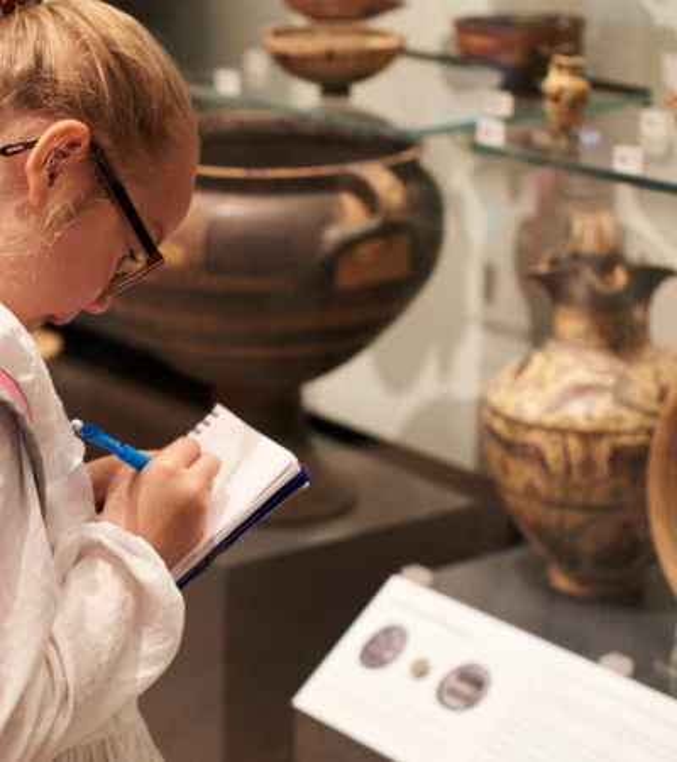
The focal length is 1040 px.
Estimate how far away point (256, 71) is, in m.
1.98
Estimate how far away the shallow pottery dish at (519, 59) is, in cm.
162.1
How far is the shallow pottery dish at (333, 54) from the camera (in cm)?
171.8
